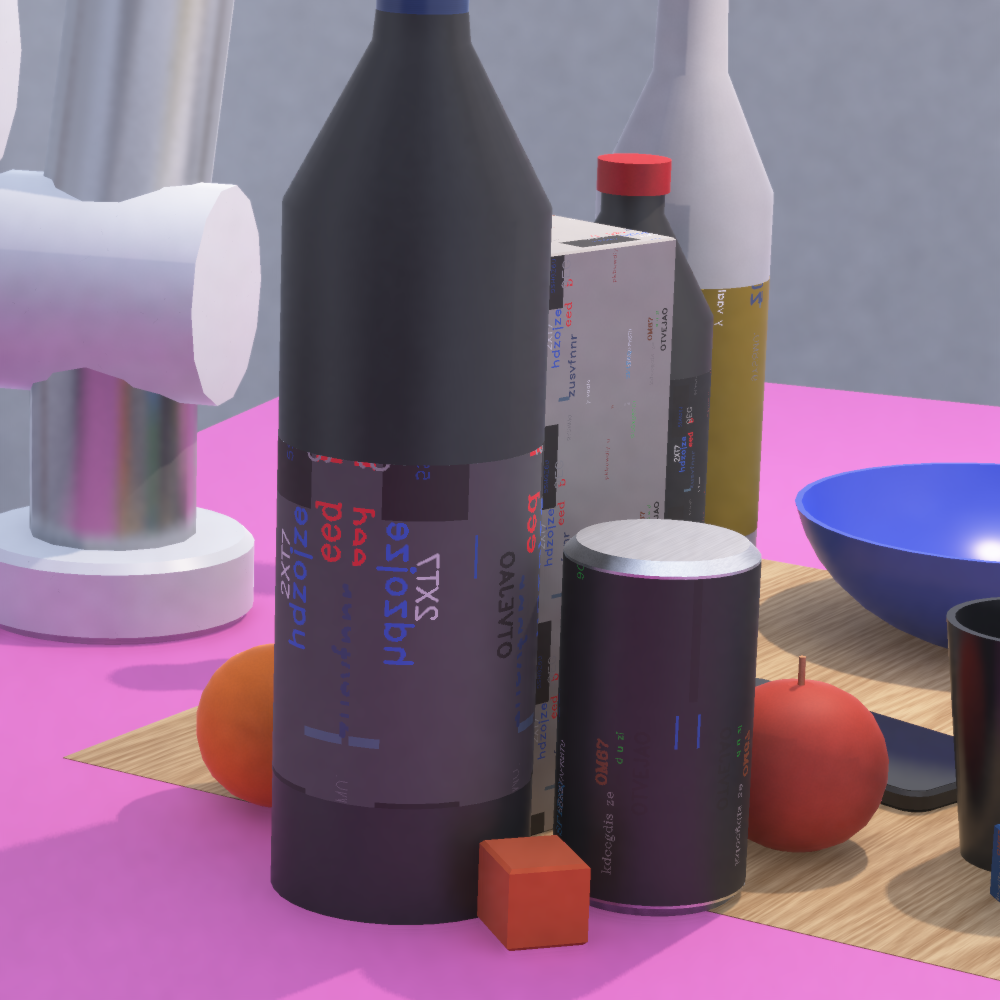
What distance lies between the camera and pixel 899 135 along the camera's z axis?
3.843m

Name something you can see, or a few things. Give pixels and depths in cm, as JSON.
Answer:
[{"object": "can", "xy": [657, 712], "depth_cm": 116.3}, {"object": "bottle", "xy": [408, 484], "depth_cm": 113.3}]

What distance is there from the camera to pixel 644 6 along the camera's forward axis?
3851 millimetres

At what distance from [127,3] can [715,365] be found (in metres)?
0.289

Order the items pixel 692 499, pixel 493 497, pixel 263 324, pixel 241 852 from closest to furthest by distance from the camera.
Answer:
pixel 493 497, pixel 241 852, pixel 692 499, pixel 263 324

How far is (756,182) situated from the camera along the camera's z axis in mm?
1500

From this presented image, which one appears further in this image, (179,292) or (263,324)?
(263,324)

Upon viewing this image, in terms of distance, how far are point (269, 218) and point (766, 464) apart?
7.109 feet

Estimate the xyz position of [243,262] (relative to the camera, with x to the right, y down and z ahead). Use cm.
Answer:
(-10.9, -10.1, 151.2)

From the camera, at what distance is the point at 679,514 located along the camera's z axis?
4.738 feet

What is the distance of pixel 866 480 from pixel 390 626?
50.2 centimetres

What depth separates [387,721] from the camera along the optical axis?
1.152m

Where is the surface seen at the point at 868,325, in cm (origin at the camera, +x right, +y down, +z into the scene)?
(40.4, -19.1, 389.5)

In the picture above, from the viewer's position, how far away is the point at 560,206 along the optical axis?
12.839 feet

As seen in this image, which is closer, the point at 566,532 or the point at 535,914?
the point at 535,914

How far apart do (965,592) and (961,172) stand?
243.7 centimetres

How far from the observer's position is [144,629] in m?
1.481

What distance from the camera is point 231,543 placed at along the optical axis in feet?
4.968
